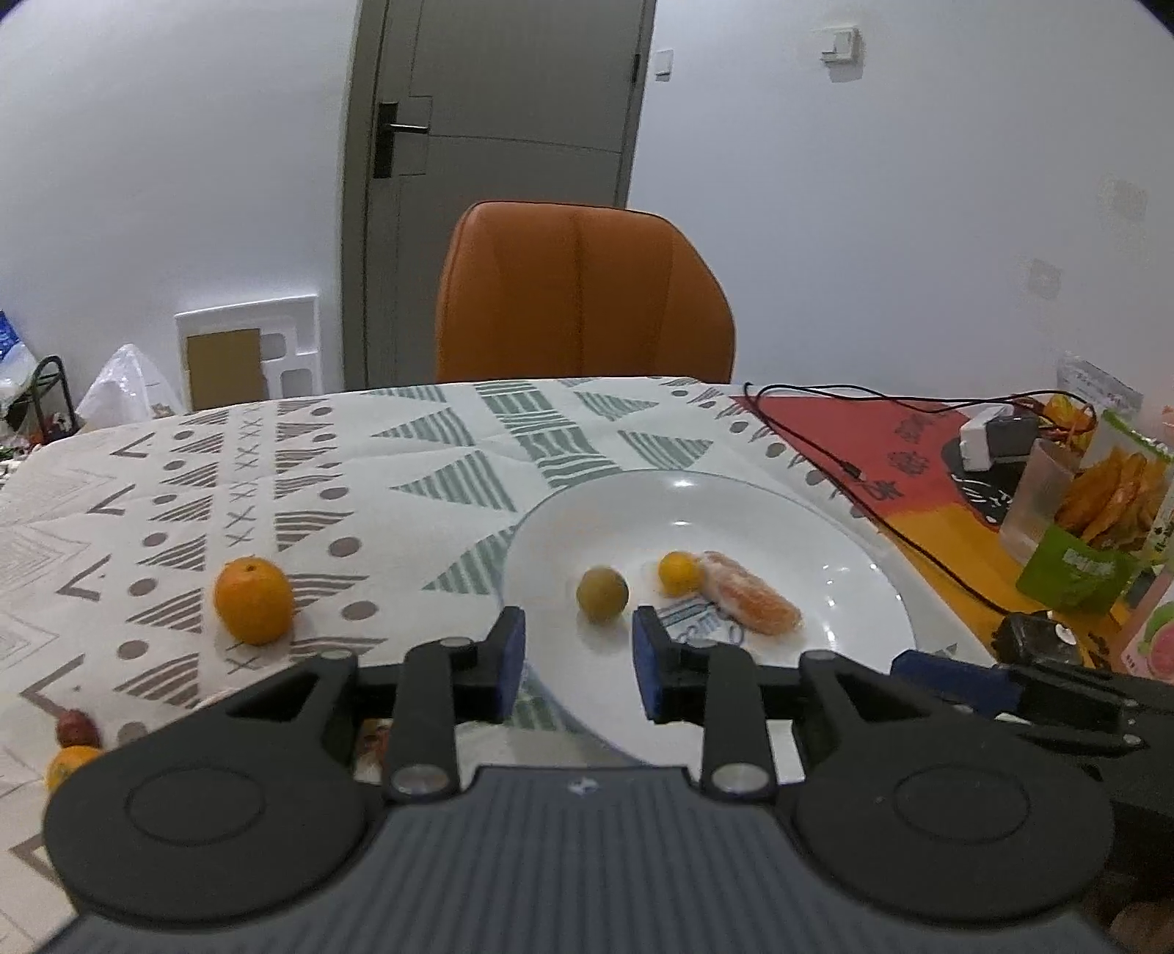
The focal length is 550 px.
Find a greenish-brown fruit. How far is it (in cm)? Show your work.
Pixel: (602, 595)
Edges: (589, 622), (613, 570)
Apparent size = √((613 − 589)² + (622 − 570)²) = 57 px
Physical size ≈ 2.8 cm
Distance from the camera = focal length × physical size / apparent size = 550 × 2.8 / 57 = 27.0 cm
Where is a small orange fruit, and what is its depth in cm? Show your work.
Pixel: (679, 573)
Edges: (670, 552), (687, 593)
Apparent size = √((687 − 670)² + (593 − 552)²) = 44 px
Physical size ≈ 2.4 cm
Distance from the camera = focal length × physical size / apparent size = 550 × 2.4 / 44 = 30.0 cm
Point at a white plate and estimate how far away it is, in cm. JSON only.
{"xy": [734, 507], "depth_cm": 32.2}
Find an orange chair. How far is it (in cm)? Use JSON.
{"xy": [584, 294], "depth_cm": 78.0}
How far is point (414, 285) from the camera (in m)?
1.513
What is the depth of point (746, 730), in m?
0.070
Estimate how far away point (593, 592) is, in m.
0.254
